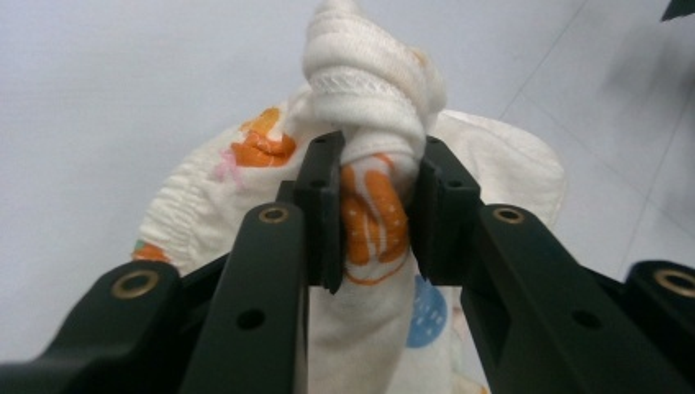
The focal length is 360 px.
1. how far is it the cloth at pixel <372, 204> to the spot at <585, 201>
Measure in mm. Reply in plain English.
The straight-line distance between the cloth at pixel <372, 204> and the spot at <585, 201> is 150 mm.
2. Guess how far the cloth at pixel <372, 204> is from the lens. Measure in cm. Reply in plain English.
The camera sees the cloth at pixel <372, 204> at a depth of 9.0 cm.
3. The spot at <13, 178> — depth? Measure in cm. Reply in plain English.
The estimated depth of the spot at <13, 178> from the camera is 12.2 cm.
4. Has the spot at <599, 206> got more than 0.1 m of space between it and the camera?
Yep
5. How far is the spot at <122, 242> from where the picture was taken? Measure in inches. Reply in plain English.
The z-distance from the camera to the spot at <122, 242> is 4.8 in.
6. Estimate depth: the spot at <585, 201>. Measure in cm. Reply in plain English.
The spot at <585, 201> is at a depth of 18.3 cm.
